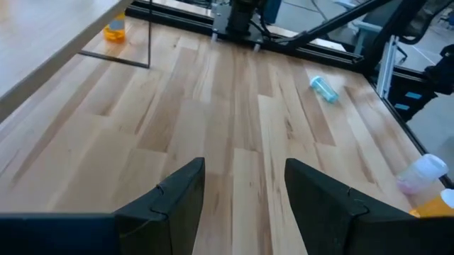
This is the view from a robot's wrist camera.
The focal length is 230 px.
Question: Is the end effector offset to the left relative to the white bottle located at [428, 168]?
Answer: yes

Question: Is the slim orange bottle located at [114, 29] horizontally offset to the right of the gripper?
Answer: no

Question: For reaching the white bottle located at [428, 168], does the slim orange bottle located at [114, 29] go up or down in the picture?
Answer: down

